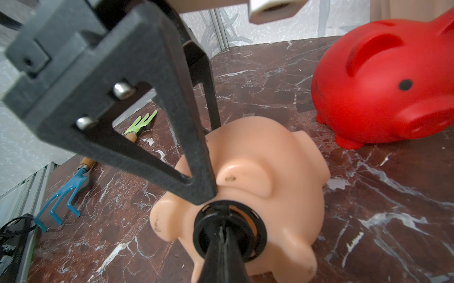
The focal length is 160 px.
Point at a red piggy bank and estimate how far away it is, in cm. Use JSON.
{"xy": [383, 79], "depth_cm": 12.1}
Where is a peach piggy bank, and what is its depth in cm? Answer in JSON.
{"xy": [270, 168], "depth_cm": 8.4}
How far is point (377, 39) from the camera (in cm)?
11.4
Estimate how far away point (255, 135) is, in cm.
9.7
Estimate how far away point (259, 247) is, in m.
0.089
